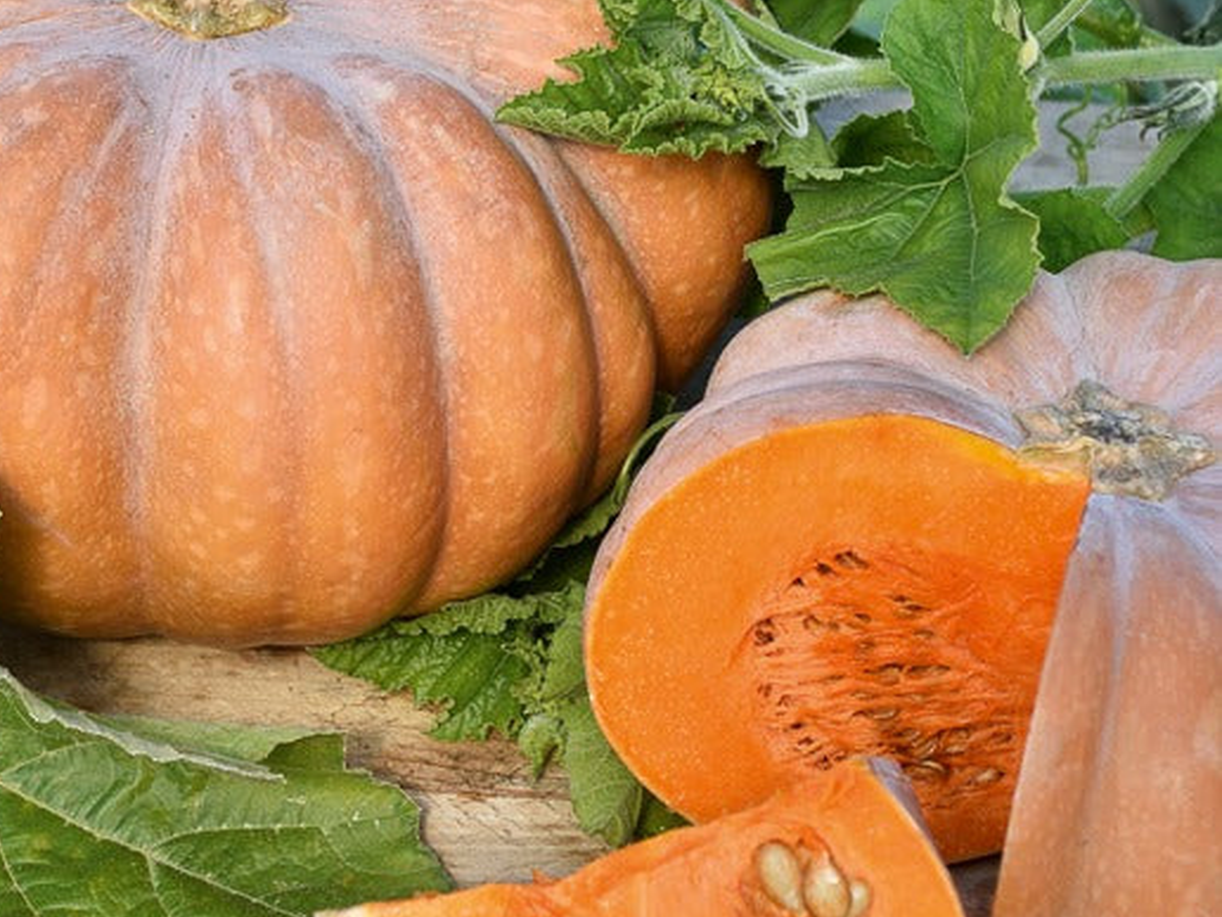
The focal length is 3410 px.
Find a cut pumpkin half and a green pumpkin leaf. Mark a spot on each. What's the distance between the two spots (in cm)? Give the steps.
Cut pumpkin half: pixel (834, 617), depth ≈ 83.4 cm
Green pumpkin leaf: pixel (931, 193), depth ≈ 89.3 cm
Difference in the image plane ≈ 11.2 cm
Depth difference = 89.3 - 83.4 = 5.9 cm
Distance = √(difference in the image plane² + depth difference²) = √(11.2² + 5.9²) = 12.7 cm
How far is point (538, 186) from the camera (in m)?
0.907
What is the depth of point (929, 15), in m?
0.873
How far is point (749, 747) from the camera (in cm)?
84.8
